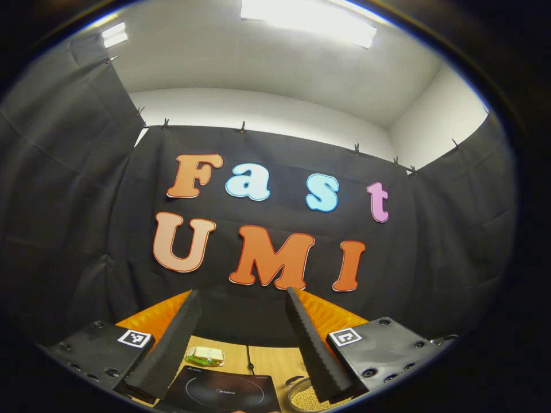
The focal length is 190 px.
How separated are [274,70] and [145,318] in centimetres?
260.9

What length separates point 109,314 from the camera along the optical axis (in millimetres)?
477

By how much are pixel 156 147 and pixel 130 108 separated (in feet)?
1.253

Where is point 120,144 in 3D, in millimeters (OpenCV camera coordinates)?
(-861, -420, 714)

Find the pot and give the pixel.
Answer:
[307,397]

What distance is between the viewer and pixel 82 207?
464 mm

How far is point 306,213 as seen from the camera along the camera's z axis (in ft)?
2.739

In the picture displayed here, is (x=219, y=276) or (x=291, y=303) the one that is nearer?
(x=291, y=303)

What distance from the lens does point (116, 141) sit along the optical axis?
67.1 centimetres

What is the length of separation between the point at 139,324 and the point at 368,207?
100.3cm

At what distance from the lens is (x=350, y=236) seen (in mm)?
821

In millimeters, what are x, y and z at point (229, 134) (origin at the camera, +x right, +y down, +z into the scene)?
(-253, -489, 991)

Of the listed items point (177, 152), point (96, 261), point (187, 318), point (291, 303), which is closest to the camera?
point (187, 318)

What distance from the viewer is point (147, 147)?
864 millimetres

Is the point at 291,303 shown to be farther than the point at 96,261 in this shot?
No

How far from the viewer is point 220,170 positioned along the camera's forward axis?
2.888ft

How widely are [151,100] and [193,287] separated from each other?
8.817ft

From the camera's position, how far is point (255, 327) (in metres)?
0.642
